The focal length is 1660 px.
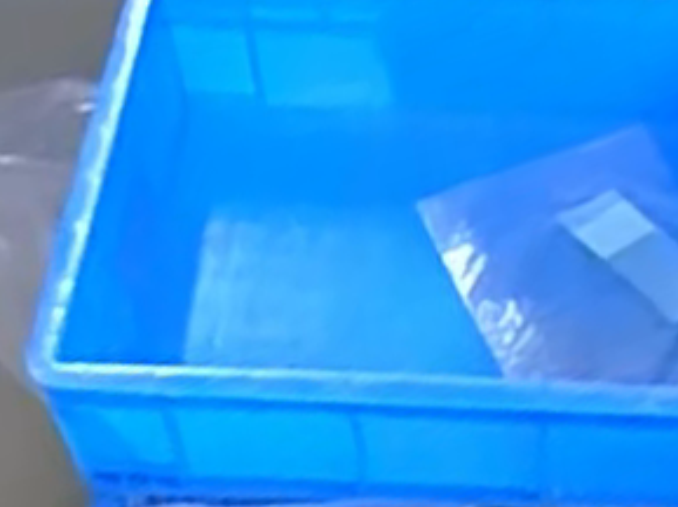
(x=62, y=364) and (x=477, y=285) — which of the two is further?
(x=477, y=285)

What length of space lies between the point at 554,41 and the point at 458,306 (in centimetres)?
19.2

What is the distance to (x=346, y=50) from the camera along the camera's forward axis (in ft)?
3.378

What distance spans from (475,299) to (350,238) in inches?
3.41

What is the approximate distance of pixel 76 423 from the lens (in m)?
0.834

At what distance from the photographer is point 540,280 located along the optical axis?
957 mm

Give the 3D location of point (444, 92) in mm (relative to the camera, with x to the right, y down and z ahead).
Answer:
(67, -102, 1049)

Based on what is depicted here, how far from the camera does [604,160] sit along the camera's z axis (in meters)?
1.049

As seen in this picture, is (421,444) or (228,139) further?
(228,139)

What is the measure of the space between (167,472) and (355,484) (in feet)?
0.320

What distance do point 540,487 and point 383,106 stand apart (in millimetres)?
300

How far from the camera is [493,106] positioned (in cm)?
105.2

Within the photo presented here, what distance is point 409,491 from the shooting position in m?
0.859

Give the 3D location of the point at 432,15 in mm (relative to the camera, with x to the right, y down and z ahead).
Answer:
(58, -147, 1022)

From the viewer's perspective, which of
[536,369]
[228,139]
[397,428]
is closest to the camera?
[397,428]

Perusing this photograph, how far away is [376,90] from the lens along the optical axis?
1.044m

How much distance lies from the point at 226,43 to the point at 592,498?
1.191ft

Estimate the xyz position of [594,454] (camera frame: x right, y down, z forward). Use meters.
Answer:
(0.129, 0.101, 0.831)

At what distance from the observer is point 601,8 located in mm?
1017

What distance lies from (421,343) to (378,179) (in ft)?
0.548

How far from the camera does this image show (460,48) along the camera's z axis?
1.036 m

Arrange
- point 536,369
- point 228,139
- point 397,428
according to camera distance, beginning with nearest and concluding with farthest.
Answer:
point 397,428, point 536,369, point 228,139

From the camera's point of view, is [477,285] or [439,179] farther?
[439,179]
